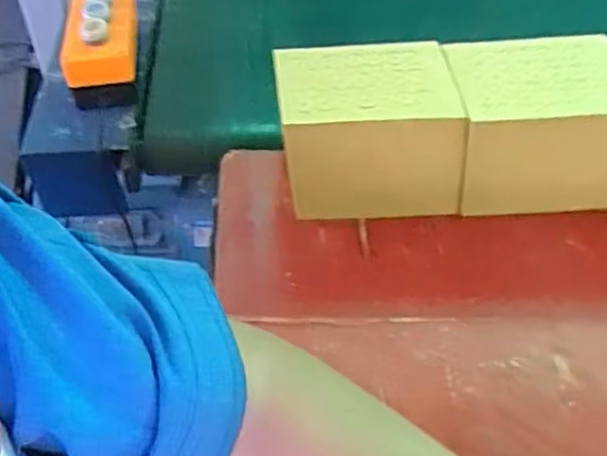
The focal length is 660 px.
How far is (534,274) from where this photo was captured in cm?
61.8

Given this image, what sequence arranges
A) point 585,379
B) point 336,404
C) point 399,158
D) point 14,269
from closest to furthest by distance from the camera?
point 14,269, point 336,404, point 585,379, point 399,158

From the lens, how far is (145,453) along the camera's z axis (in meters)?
0.241

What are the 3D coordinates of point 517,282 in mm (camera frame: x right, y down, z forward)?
(191, 49, 609)

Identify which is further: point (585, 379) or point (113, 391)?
point (585, 379)

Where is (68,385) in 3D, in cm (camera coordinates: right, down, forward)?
(-7.9, 5.3, 21.6)

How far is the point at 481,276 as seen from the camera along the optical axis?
611 millimetres

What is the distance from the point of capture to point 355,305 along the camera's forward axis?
59.5 cm

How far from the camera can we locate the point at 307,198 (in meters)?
0.636

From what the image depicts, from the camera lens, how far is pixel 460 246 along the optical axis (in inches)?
24.89

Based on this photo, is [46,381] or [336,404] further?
[336,404]

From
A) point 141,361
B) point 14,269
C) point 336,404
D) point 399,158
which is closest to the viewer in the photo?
point 14,269

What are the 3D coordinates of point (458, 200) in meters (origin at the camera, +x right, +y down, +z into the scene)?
(0.147, -0.026, 0.649)

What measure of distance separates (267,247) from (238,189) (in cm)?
8.7

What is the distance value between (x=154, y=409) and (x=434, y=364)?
13.93 inches

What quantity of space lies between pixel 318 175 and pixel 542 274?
0.729 feet

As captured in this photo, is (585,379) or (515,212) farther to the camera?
(515,212)

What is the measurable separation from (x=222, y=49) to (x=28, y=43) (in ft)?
2.290

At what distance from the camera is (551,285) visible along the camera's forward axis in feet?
2.003

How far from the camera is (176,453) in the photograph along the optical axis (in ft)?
0.824

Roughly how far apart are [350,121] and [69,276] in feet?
1.282

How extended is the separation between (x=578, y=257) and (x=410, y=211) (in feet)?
0.517

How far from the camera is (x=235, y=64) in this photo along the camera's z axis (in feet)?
2.815
